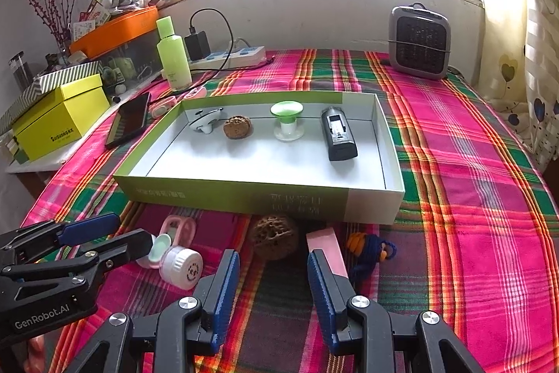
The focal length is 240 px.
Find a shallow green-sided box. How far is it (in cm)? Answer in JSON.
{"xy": [258, 173], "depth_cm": 21.3}
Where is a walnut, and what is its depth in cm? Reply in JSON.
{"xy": [273, 237], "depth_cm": 14.1}
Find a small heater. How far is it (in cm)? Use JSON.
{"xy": [419, 32], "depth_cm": 27.6}
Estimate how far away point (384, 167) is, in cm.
18.8
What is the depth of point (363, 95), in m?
0.227
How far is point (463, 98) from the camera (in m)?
0.279
